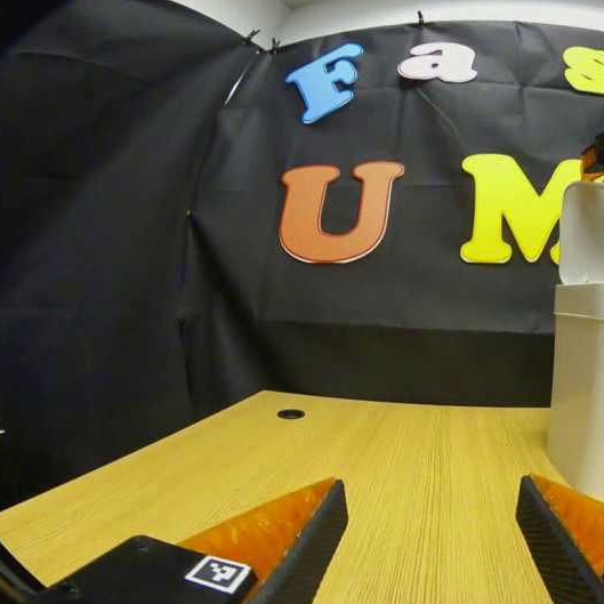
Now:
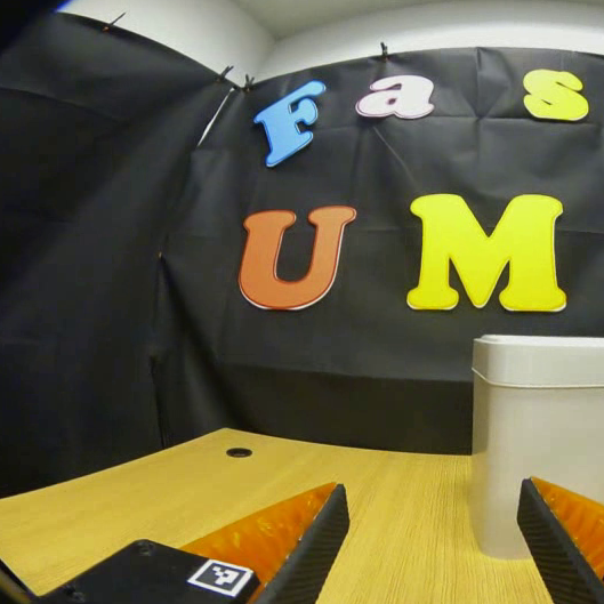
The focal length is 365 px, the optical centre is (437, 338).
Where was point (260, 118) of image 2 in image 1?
[293, 77]
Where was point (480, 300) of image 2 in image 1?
[532, 255]
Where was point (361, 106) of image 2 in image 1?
[403, 68]
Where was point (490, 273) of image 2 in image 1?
[542, 229]
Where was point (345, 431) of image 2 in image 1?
[397, 386]
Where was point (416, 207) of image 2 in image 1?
[467, 164]
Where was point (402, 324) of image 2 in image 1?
[456, 277]
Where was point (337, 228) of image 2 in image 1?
[385, 183]
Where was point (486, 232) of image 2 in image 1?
[537, 191]
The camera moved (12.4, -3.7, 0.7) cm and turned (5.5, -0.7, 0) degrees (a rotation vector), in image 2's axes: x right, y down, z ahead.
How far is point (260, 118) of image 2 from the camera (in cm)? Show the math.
Match in image 1: (293, 77)
Lens distortion: too large to triangulate
Estimated depth ≈ 81.6 cm
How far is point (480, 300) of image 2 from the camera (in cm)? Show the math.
Match in image 1: (532, 255)
Lens distortion: too large to triangulate
Estimated depth ≈ 75.1 cm
